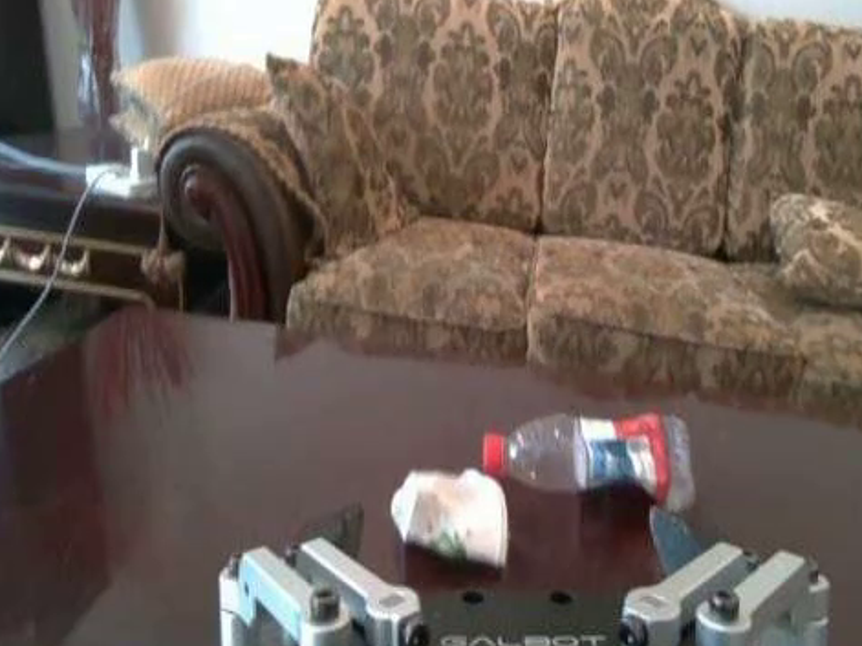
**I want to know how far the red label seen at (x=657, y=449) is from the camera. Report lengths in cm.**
63.3 cm

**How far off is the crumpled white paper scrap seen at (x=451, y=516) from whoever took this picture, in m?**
0.536 m

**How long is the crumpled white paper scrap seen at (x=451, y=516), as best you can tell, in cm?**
10.7 cm

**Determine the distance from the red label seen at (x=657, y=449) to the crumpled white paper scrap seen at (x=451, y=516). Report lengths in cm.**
23.9 cm

